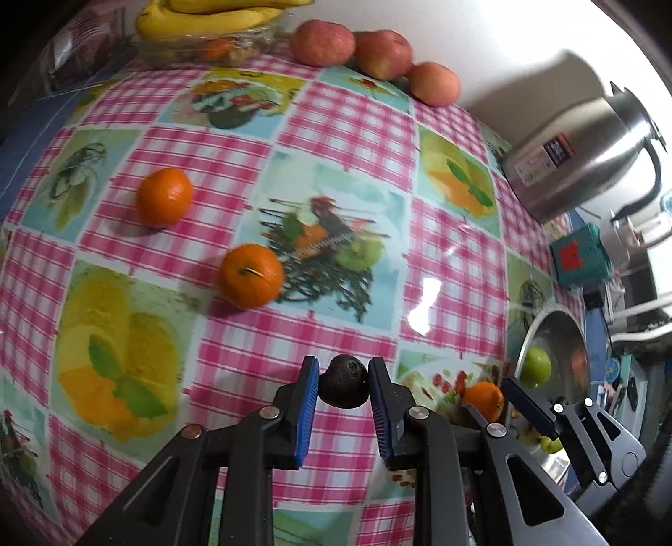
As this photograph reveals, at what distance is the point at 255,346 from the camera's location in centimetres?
14.5

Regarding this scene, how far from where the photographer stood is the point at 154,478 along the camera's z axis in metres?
0.04

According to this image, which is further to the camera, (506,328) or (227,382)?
(506,328)

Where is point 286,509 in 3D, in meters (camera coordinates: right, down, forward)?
(-0.035, 0.139, 0.123)

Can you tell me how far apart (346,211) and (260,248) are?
7.9cm

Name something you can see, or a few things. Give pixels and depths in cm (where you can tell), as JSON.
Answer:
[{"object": "steel jug", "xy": [579, 151]}, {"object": "teal box", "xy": [579, 261]}, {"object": "small dark fruit", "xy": [343, 388], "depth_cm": 11.6}]

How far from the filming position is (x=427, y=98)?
25.1 cm

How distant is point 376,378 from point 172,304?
125 mm

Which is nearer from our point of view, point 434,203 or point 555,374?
point 434,203

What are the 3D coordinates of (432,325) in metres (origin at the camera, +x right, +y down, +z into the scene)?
(0.069, 0.022, 0.185)

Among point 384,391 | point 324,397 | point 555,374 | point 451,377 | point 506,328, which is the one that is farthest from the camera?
point 555,374

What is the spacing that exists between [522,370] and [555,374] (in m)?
0.13

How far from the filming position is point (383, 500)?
0.14 m

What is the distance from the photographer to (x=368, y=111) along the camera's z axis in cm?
21.8

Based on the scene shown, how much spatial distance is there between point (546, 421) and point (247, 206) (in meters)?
0.24

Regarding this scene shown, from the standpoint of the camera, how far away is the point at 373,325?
0.17m

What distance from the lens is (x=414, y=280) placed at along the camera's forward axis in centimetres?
18.8

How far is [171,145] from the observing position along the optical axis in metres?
0.15
